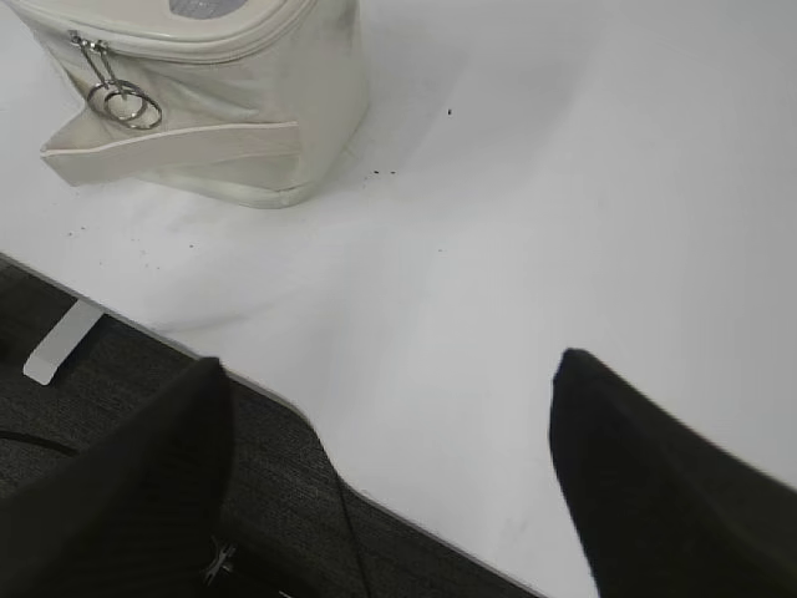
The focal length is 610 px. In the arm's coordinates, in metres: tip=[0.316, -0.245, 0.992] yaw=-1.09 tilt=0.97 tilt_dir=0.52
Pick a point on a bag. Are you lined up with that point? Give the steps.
Bag: pixel (231, 100)
Going straight down, the gripper lands at: (411, 548)
Gap right in the picture ≈ -0.086 m
Gap up in the picture ≈ 0.203 m
Picture right, in the arm's axes = (cos(yaw), sin(yaw)) = (cos(-1.09), sin(-1.09)) = (0.462, -0.887)
Picture up, in the arm's axes = (-sin(yaw), cos(yaw)) = (0.887, 0.462)
Move = gap right × picture right + gap up × picture up = -0.086 × (0.462, -0.887) + 0.203 × (0.887, 0.462) = (0.140, 0.170) m
New position = tip + move = (0.316, -0.245) + (0.140, 0.170) = (0.456, -0.075) m
Distance to move = √(0.140² + 0.170²) = 0.220 m
Lined up (within 0.02 m)? 0.220 ≥ 0.02, so no
